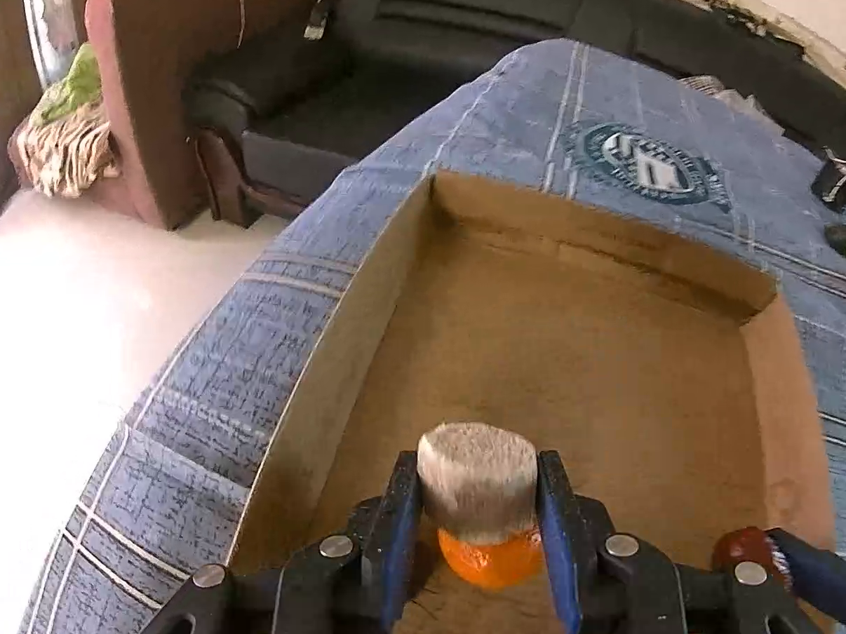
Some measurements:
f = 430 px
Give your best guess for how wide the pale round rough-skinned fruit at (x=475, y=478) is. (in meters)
0.028 meters
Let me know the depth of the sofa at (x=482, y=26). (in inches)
39.9 inches
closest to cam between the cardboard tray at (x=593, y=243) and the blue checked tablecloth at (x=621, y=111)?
The cardboard tray
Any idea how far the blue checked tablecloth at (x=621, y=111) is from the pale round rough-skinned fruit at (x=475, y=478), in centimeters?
41.3 centimeters
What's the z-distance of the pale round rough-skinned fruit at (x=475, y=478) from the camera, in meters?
0.099 meters
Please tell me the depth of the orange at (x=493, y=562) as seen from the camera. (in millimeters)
111 millimeters
